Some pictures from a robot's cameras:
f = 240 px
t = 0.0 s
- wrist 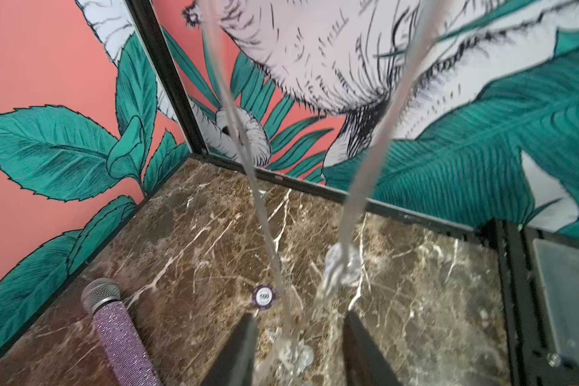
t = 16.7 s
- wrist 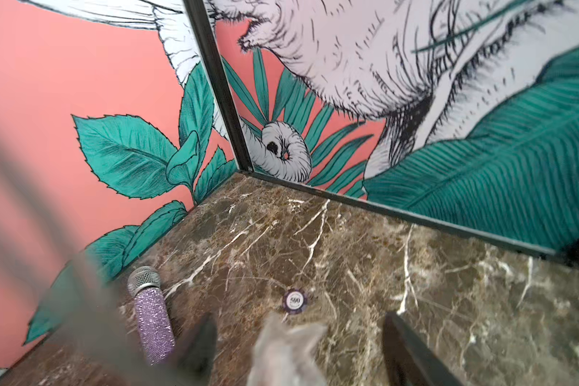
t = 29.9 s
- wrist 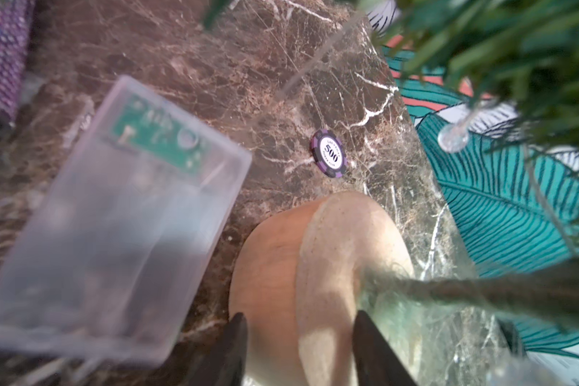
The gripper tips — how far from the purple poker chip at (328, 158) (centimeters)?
It's 12.7 centimeters.
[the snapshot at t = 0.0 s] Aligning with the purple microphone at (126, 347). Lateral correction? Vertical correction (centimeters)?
24.2 centimeters left and 25.7 centimeters down to line up with the purple microphone at (126, 347).
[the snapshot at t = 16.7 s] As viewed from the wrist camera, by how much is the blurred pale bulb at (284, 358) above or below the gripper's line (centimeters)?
Go 25.3 centimeters down.
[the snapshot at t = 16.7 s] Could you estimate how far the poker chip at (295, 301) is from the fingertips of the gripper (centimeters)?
Close to 31.0 centimeters.
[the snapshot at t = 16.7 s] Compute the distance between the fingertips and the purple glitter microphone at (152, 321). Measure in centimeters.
About 36.6 centimeters from the purple glitter microphone at (152, 321).
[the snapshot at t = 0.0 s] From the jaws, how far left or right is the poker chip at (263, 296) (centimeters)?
About 5.8 centimeters left.
